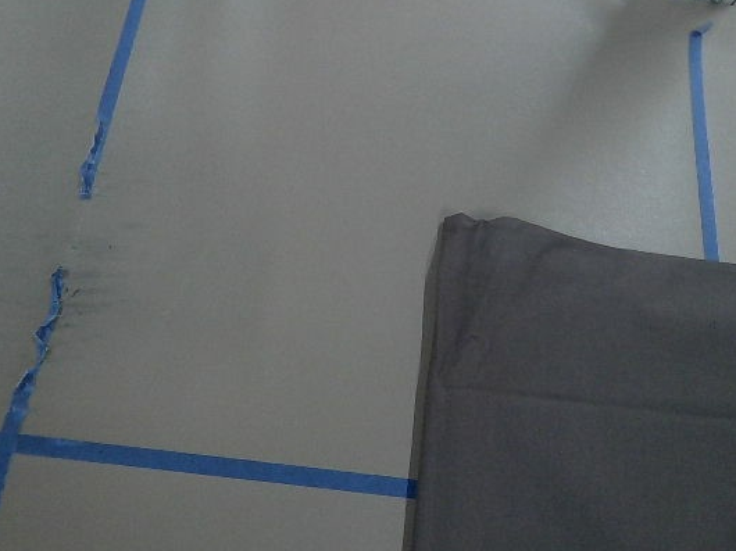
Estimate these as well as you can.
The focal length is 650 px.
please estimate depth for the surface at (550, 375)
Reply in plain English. The scene depth at the surface at (550, 375) is 37.8 cm.
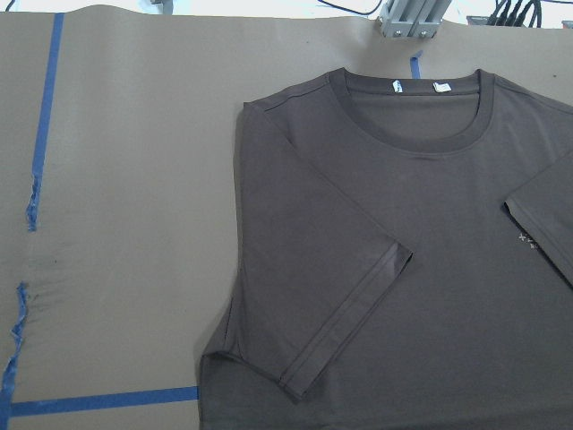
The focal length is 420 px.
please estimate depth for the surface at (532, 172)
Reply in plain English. The scene depth at the surface at (532, 172) is 45.7 cm.
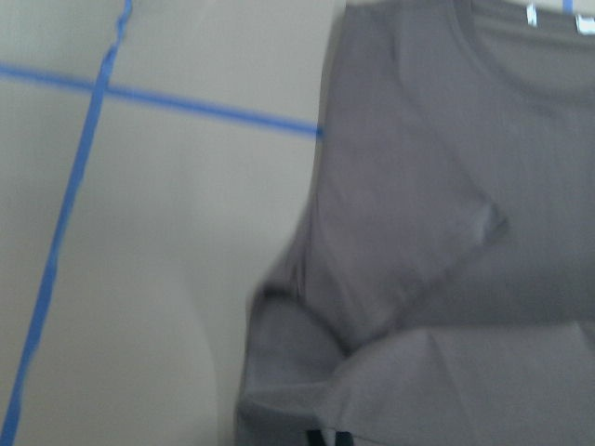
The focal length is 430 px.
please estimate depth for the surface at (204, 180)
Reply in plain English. The scene depth at the surface at (204, 180) is 34.5 cm.
